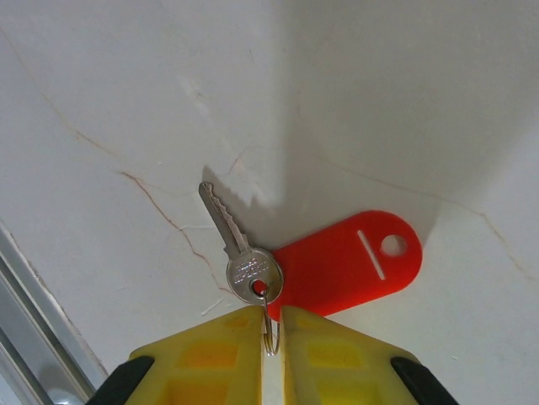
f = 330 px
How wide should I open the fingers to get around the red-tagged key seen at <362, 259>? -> approx. 2.3 cm
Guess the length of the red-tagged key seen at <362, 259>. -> approx. 3.8 cm
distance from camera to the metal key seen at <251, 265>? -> approx. 9.6 cm
